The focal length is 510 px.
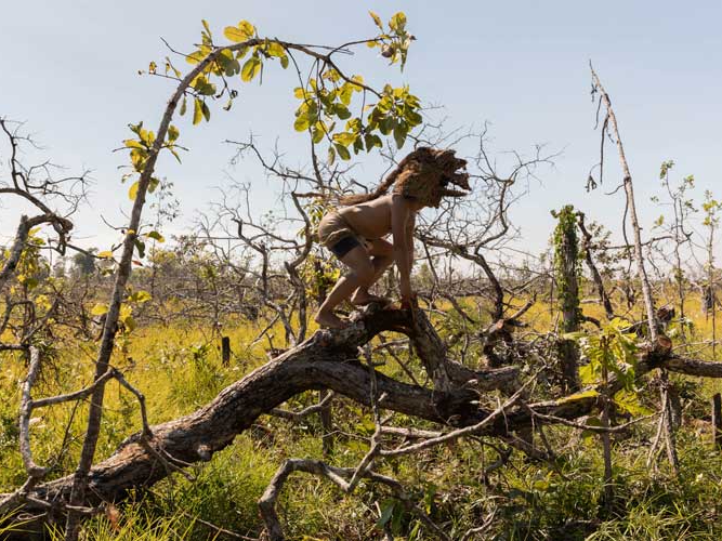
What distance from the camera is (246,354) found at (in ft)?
22.8

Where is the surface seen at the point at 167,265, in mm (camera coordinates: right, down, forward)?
(-5267, -132, 13770)

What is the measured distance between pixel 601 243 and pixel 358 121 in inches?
197

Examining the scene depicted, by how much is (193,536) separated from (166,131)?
7.82 ft

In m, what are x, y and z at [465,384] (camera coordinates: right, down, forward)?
(0.66, 0.72, 3.24)

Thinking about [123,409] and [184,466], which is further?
[123,409]

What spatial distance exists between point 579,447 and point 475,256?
179 centimetres

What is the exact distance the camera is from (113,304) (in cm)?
220

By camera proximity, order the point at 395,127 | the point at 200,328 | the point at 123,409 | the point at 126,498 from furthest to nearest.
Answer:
1. the point at 200,328
2. the point at 123,409
3. the point at 126,498
4. the point at 395,127

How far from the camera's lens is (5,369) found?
233 inches

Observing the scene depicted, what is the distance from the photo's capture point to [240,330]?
386 inches

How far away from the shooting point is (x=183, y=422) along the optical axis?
327cm

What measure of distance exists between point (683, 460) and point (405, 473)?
6.54 feet

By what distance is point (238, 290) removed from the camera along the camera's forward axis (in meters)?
7.26

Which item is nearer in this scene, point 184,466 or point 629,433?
point 184,466

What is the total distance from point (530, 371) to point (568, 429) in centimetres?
75

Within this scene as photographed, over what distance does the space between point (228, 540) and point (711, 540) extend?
2.86 meters

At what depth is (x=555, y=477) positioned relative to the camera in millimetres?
3555

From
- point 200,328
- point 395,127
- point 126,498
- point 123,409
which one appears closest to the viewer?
point 395,127

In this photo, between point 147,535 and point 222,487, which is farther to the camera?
point 222,487

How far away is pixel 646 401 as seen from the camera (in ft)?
18.6

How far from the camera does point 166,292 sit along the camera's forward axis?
10095 mm

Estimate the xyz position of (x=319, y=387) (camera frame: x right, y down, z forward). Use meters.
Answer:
(-0.27, 0.78, 3.37)
